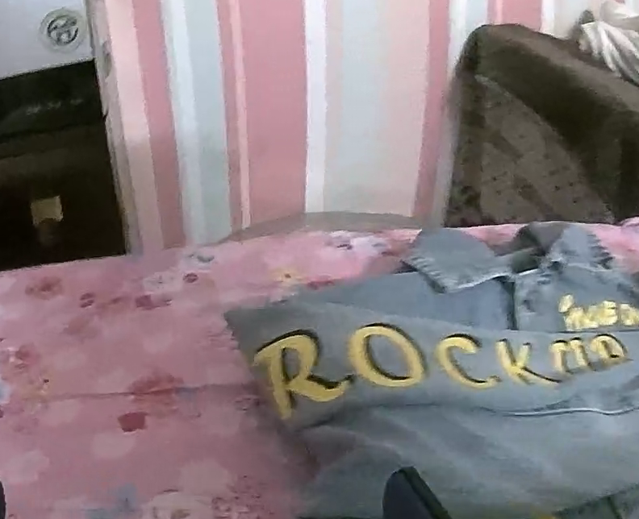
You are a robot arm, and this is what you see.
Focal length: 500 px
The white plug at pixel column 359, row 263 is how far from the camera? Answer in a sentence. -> I don't see the white plug anywhere in the frame.
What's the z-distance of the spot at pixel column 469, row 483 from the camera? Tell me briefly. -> Close to 216 mm.
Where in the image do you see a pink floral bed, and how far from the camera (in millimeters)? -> column 45, row 469, 229 mm
